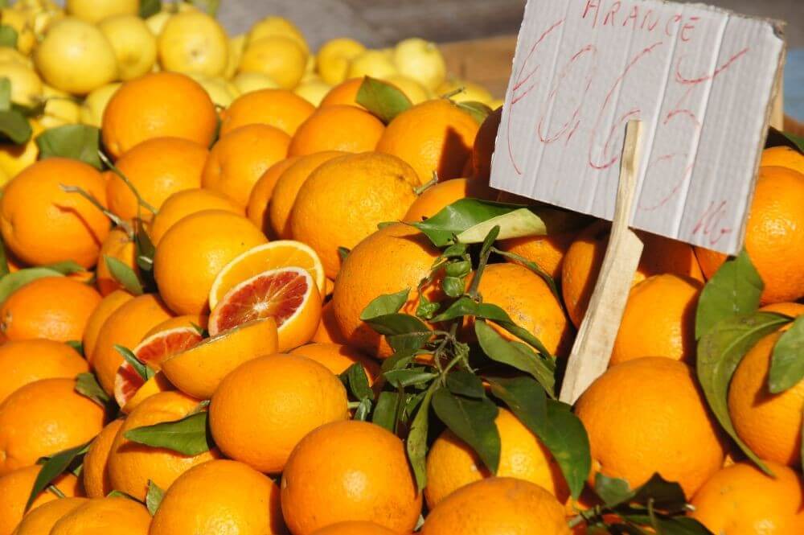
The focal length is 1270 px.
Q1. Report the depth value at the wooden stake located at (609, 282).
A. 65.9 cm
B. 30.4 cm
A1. A. 65.9 cm

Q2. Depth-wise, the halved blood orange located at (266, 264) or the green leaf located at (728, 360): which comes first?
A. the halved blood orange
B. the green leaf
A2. B. the green leaf

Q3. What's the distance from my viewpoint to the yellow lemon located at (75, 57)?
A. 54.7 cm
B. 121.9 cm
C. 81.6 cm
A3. B. 121.9 cm

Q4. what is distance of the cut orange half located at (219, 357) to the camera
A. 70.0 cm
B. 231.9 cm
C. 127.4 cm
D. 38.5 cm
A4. A. 70.0 cm

